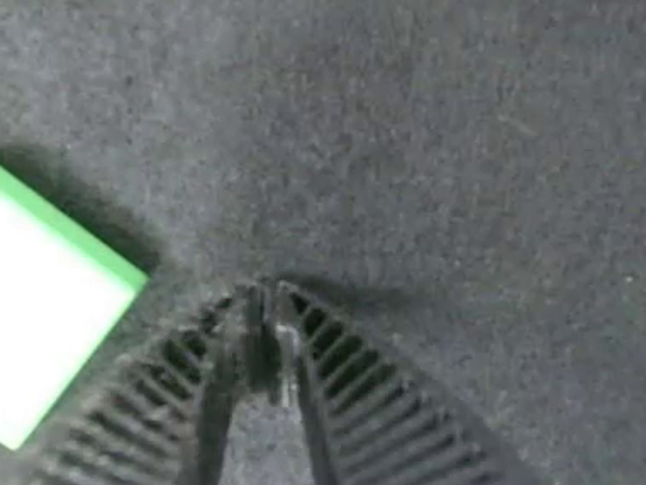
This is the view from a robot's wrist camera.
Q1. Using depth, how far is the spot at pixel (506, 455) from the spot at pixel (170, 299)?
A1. Close to 2.4 inches.

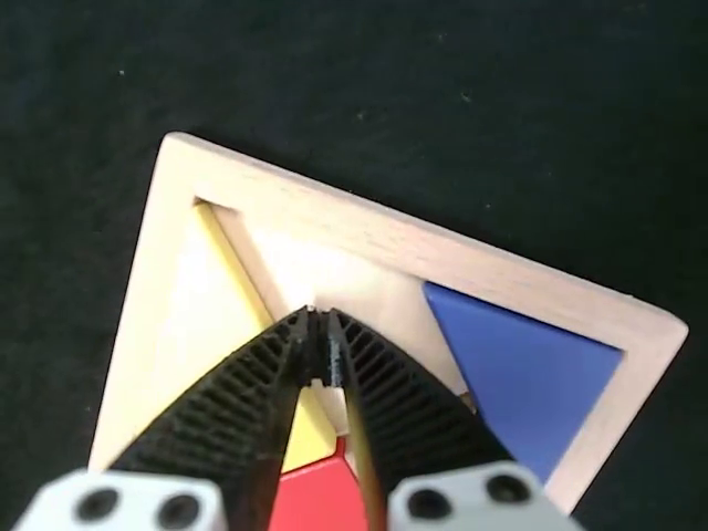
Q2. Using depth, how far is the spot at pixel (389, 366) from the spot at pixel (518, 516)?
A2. Close to 1.5 inches.

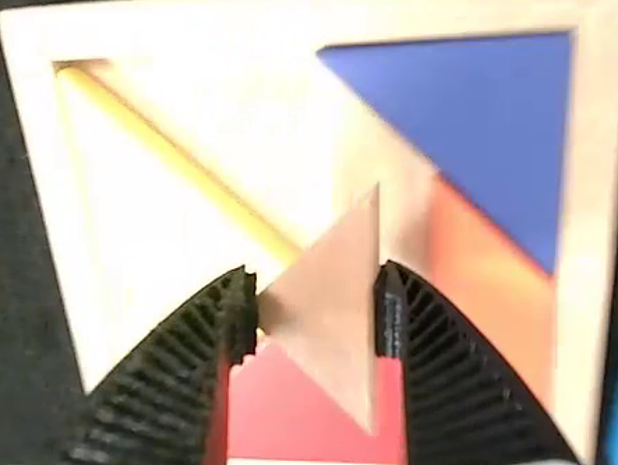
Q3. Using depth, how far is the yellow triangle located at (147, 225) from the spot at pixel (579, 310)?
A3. Close to 4.0 inches.

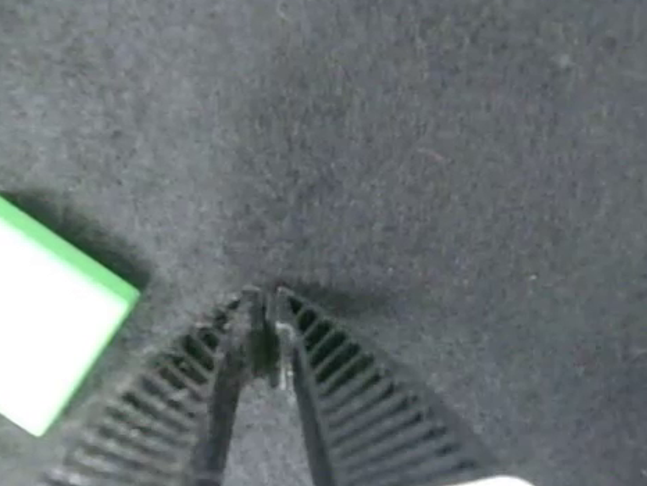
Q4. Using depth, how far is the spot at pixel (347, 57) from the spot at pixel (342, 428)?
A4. Close to 2.5 inches.

